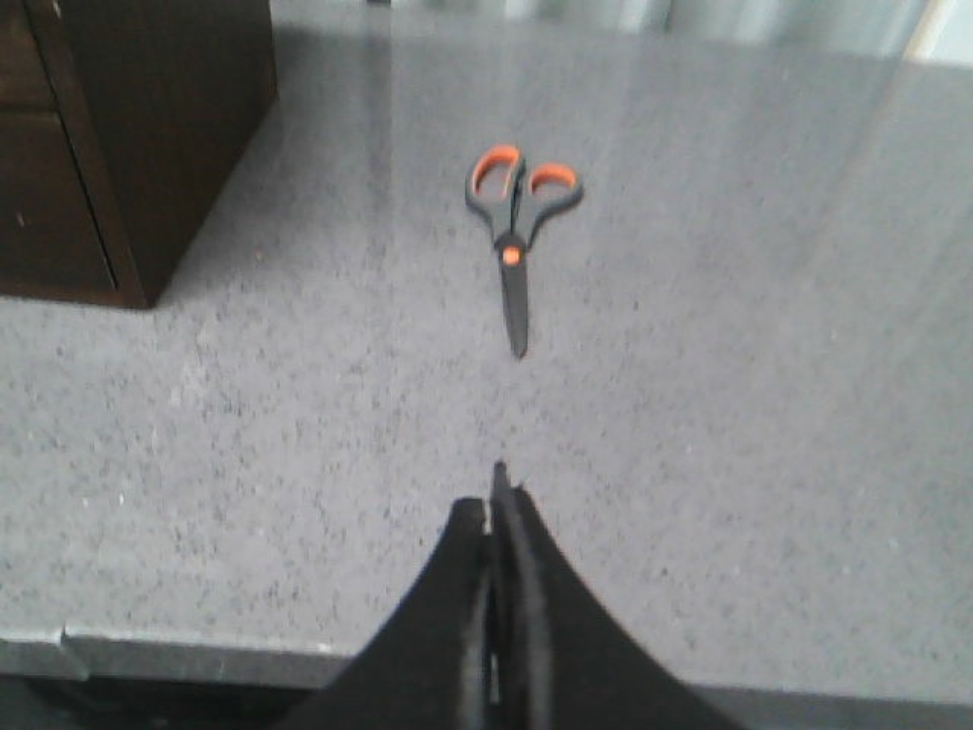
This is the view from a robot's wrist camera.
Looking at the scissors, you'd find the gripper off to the left in this shot.
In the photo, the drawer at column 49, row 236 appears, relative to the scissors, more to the left.
